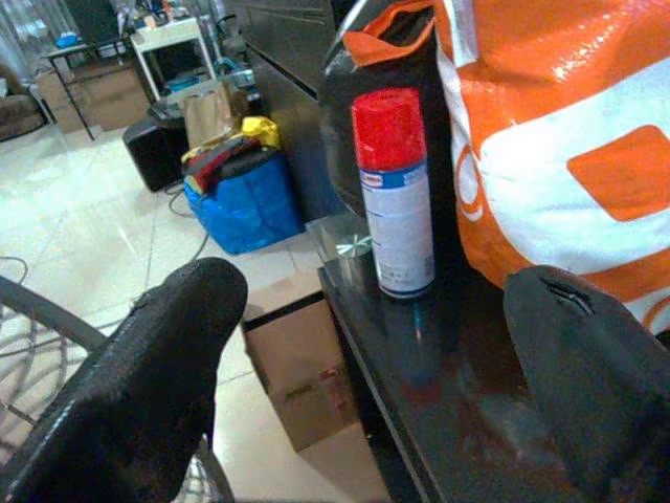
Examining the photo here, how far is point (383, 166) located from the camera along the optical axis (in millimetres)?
347

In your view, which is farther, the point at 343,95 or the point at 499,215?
the point at 343,95

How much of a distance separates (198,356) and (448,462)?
0.888ft

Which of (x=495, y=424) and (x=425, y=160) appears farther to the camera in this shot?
(x=425, y=160)

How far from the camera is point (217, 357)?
0.085m

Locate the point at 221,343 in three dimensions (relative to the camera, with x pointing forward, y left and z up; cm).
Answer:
(8.7, 2.4, -1.9)

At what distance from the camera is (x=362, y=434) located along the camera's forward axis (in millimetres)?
926

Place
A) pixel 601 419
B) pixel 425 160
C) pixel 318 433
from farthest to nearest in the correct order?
pixel 318 433
pixel 425 160
pixel 601 419

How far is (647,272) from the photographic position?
28.3 cm

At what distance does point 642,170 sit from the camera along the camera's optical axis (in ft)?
0.827

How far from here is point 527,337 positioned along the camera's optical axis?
0.287 feet

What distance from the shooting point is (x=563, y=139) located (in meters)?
0.254

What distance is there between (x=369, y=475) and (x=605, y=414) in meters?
0.906

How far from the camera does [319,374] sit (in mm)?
815

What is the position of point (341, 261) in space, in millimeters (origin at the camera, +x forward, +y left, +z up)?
(497, -4, -10)

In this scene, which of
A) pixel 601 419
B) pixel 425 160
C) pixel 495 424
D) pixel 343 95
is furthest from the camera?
pixel 343 95

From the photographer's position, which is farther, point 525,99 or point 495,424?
point 495,424

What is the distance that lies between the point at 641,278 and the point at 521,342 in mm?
256

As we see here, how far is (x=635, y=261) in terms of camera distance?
281 millimetres

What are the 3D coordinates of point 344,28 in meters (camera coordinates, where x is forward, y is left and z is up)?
(0.397, -0.006, 0.211)

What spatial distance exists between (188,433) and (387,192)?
30.6 cm

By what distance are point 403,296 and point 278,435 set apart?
0.677 m

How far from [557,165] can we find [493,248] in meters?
0.087
